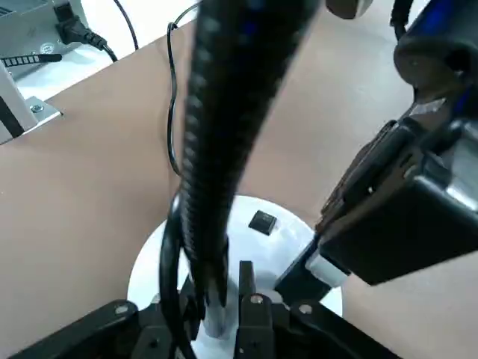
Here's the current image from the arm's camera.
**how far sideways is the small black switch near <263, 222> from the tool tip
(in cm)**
right by 2.4

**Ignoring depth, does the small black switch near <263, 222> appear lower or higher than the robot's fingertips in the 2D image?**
Higher.

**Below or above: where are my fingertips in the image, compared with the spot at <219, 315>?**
Above.

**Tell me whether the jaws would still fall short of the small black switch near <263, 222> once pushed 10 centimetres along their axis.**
No.

